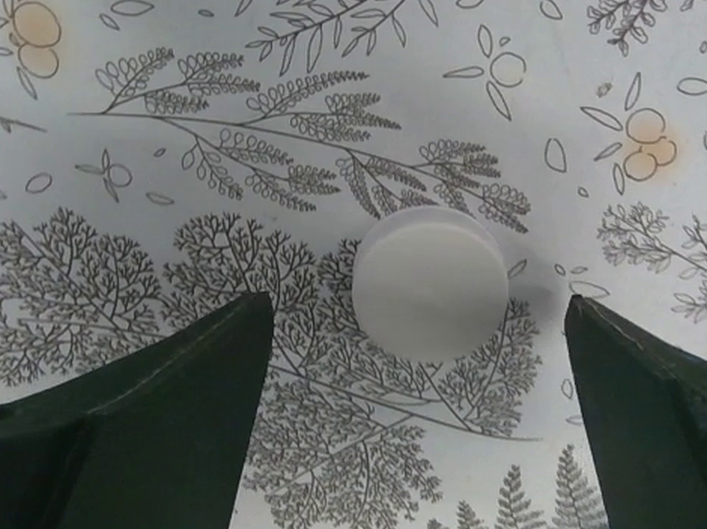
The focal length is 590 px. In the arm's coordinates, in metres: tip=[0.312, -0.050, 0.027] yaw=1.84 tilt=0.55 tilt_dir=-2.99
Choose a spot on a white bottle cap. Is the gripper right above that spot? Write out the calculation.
White bottle cap: at (430, 287)
Spot straight below the gripper: (418, 310)
Error right in the image ≈ 0.004 m
Error up in the image ≈ 0.006 m
Image right, in the arm's axes = (cos(yaw), sin(yaw)) = (cos(1.84), sin(1.84)) = (-0.266, 0.964)
Image up, in the arm's axes = (-sin(yaw), cos(yaw)) = (-0.964, -0.266)
Move = error right · image right + error up · image up = 0.004 · (-0.266, 0.964) + 0.006 · (-0.964, -0.266) = (-0.007, 0.002) m
Target = tip + move = (0.312, -0.050) + (-0.007, 0.002) = (0.305, -0.048) m
Length of the move = √((-0.007)² + 0.002²) = 0.007 m
Lined up (within 0.02 m)? 0.007 < 0.02, so yes
